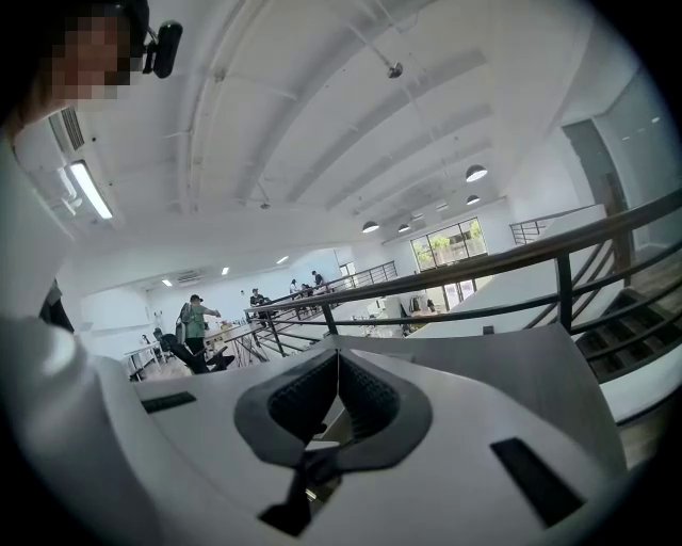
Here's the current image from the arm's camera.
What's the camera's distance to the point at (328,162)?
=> 343.3 centimeters
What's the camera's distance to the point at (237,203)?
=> 366.2 centimeters
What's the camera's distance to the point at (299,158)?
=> 317.8 centimeters
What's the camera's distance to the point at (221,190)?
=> 297.5 centimeters
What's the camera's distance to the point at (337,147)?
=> 314.6 centimeters
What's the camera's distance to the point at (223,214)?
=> 348.6 centimeters
